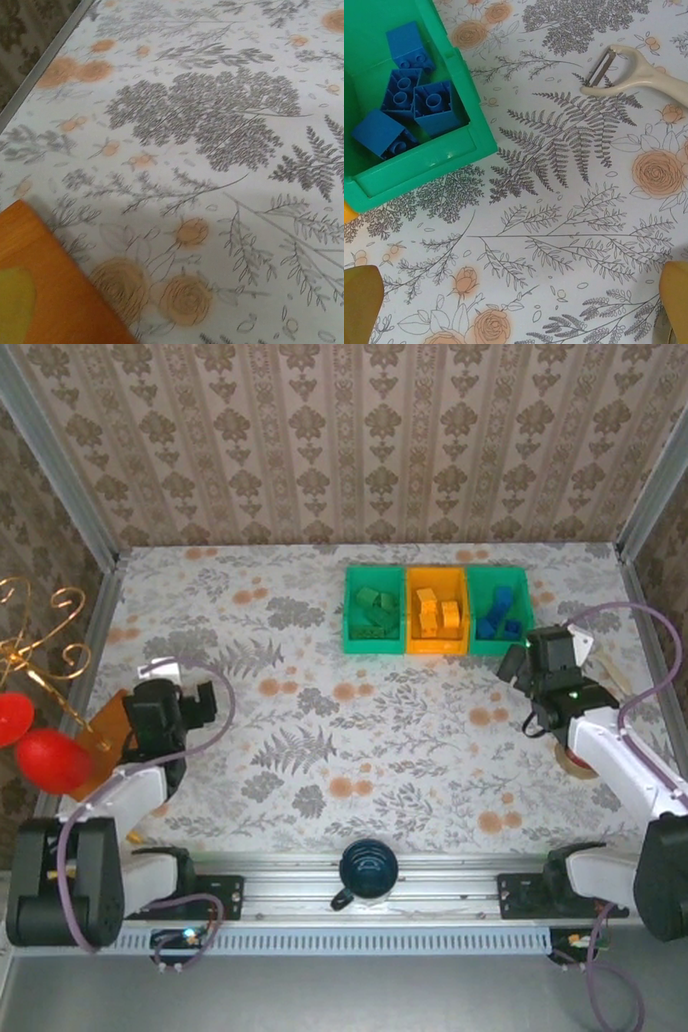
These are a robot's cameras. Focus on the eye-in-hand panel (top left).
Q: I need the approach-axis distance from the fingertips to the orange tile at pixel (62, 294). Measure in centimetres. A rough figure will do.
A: Around 5 cm forward.
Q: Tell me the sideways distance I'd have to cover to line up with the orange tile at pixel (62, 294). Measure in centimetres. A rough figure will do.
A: I'd say 7 cm to the left.
